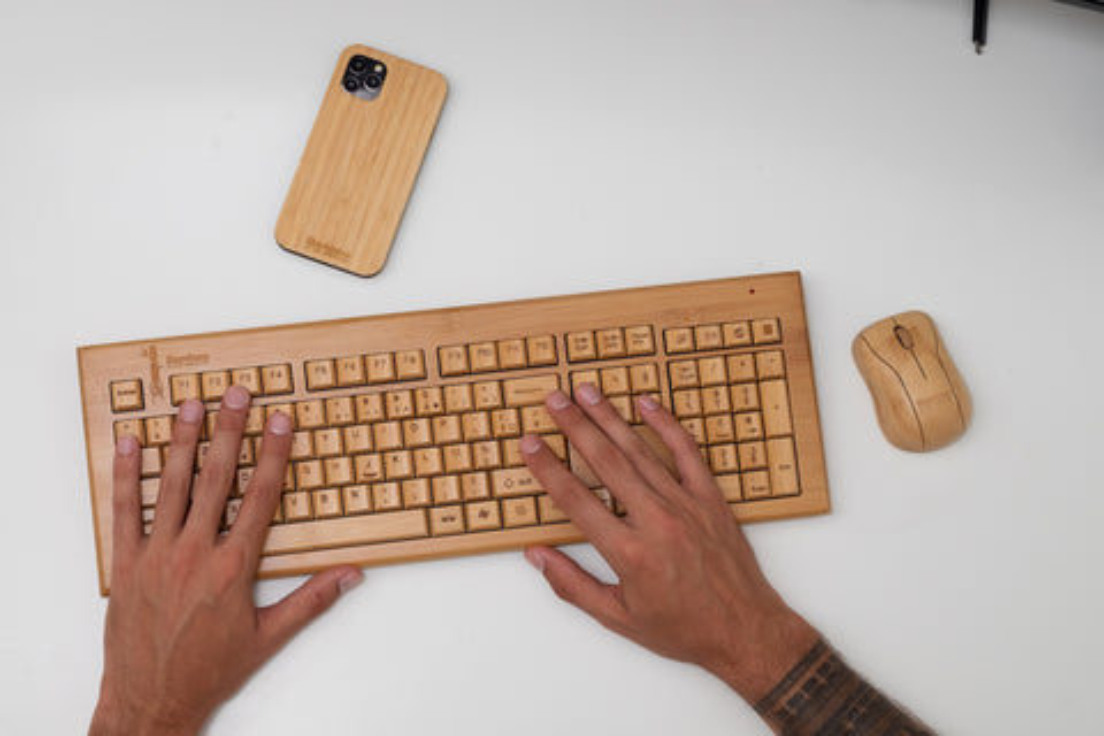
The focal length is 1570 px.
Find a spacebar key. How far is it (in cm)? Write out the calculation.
Location: (348, 532)
Opposite edges: (265, 543), (426, 520)
Size in pixels = sqrt((426 - 265)^2 + (543 - 520)^2) = 163 px
Real size: about 10.2 cm
Distance = focal length * real size / size in pixels = 1570 * 10.2 / 163 = 98.2 cm
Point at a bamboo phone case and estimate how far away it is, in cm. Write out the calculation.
Location: (362, 159)
Opposite edges: (323, 261), (399, 58)
Size in pixels = sqrt((399 - 323)^2 + (261 - 58)^2) = 217 px
Real size: about 14.0 cm
Distance = focal length * real size / size in pixels = 1570 * 14.0 / 217 = 101.3 cm
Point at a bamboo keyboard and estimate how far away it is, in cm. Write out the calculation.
Location: (472, 412)
Opposite edges: (86, 440), (810, 385)
Size in pixels = sqrt((810 - 86)^2 + (440 - 385)^2) = 726 px
Real size: about 45.7 cm
Distance = focal length * real size / size in pixels = 1570 * 45.7 / 726 = 98.8 cm
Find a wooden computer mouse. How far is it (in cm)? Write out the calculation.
Location: (911, 382)
Opposite edges: (884, 320), (941, 445)
Size in pixels = sqrt((941 - 884)^2 + (445 - 320)^2) = 137 px
Real size: about 8.7 cm
Distance = focal length * real size / size in pixels = 1570 * 8.7 / 137 = 99.7 cm
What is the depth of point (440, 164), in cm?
103.0
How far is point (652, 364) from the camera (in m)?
0.992
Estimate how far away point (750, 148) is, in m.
1.038
